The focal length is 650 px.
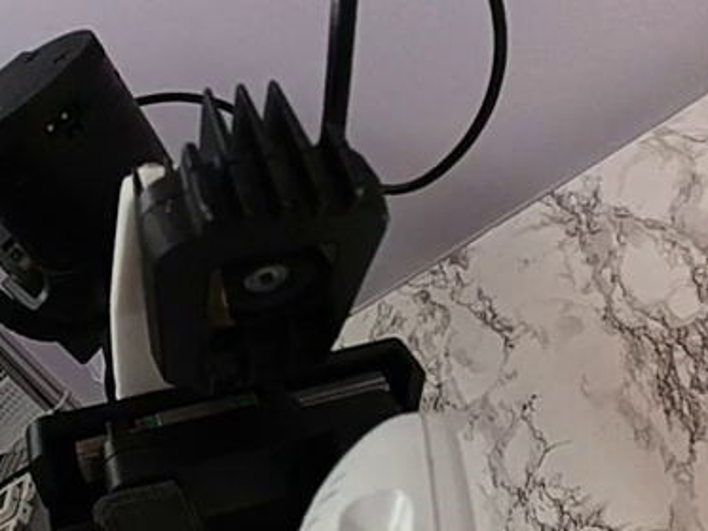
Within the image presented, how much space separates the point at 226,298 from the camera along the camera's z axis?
0.332 feet

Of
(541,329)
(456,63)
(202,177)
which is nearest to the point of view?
(202,177)

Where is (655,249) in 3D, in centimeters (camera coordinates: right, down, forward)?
(24.7, -1.5, 49.7)

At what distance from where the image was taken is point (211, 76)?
64.1cm

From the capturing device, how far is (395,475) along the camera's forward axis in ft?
0.201

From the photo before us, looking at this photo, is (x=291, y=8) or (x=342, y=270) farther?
(x=291, y=8)

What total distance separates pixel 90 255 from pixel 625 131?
692mm

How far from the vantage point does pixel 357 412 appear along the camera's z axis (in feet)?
0.505

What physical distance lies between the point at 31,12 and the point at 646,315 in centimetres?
63.8

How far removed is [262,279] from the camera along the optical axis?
0.099 m

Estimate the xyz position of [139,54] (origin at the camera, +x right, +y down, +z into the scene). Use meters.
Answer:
(-0.218, -0.218, 0.622)

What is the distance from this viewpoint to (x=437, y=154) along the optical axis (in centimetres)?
70.8

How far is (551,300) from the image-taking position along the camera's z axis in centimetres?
52.5

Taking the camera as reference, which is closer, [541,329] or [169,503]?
[169,503]

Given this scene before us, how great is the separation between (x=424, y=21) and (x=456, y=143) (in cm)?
13.8

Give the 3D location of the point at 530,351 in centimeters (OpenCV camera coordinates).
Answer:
(13.7, 6.6, 49.2)

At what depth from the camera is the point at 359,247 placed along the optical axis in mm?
103

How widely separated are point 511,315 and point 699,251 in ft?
0.546

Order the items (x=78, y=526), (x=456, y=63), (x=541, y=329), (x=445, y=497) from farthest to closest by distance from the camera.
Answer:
(x=456, y=63), (x=541, y=329), (x=78, y=526), (x=445, y=497)

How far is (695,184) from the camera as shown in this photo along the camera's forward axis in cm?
52.7

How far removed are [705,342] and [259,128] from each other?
0.401 m

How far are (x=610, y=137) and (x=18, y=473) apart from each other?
0.977m

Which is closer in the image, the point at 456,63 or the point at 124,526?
the point at 124,526
